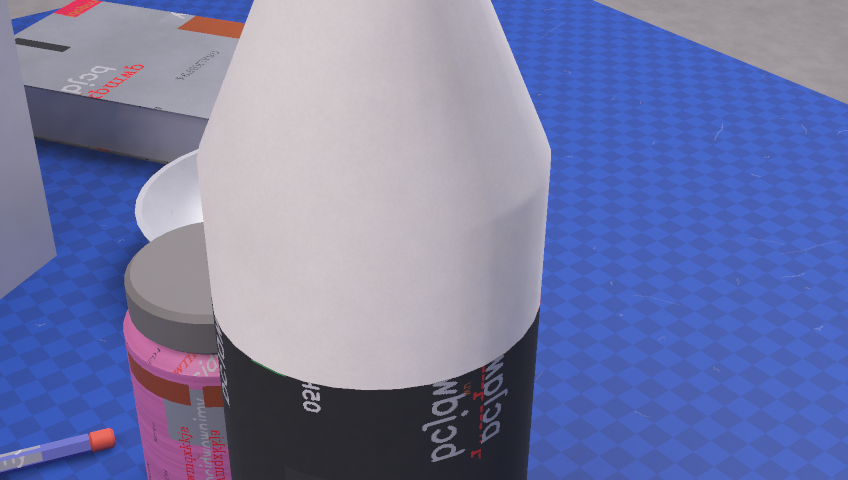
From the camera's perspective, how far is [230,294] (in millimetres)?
240

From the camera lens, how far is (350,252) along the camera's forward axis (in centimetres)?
21.8

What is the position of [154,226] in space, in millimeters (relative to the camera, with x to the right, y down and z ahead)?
(-124, -6, 528)

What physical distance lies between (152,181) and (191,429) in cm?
20.9

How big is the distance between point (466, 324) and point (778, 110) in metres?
0.508

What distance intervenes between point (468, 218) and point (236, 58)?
2.25 inches

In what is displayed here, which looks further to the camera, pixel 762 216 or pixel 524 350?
pixel 762 216

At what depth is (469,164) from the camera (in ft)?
0.720

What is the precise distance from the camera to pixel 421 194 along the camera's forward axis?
216 millimetres

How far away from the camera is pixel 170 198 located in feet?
1.811

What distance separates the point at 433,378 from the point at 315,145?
0.056 meters

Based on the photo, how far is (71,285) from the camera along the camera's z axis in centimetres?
52.8

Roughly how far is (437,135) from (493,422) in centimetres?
7.2

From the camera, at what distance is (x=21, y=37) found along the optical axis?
0.689 meters

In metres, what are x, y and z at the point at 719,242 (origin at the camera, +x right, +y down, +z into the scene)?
(0.145, 0.001, 0.564)

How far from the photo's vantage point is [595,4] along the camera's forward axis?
0.835 metres

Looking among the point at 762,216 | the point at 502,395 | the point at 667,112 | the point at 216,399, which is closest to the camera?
the point at 502,395

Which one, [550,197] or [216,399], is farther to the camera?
[550,197]

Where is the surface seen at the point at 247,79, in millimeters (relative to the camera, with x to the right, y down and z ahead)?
(-34, -31, 223)

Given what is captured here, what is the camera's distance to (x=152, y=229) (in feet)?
1.717

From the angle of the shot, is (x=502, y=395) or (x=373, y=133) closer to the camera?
(x=373, y=133)

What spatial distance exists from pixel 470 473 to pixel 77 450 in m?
0.223

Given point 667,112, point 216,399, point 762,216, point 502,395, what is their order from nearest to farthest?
point 502,395
point 216,399
point 762,216
point 667,112
